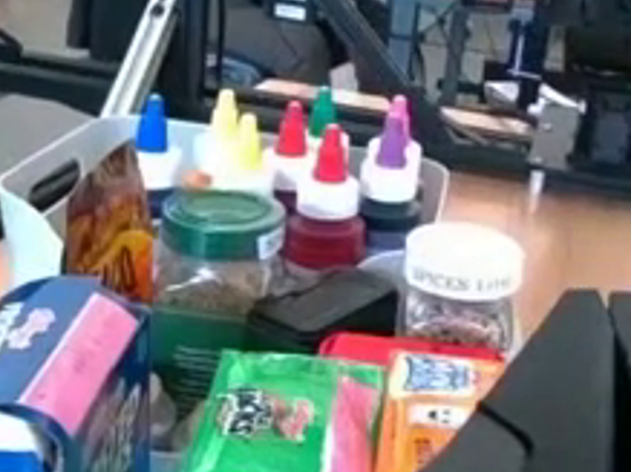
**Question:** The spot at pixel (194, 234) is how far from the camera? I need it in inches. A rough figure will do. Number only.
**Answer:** 14

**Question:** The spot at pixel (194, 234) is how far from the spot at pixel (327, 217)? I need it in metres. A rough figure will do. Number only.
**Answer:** 0.09

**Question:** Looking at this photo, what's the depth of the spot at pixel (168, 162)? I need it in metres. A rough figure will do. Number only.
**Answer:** 0.45

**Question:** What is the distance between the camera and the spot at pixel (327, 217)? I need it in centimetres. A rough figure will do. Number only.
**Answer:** 43

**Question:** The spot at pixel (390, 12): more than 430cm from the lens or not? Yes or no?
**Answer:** No.

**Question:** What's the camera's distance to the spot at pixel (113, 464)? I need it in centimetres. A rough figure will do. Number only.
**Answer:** 23

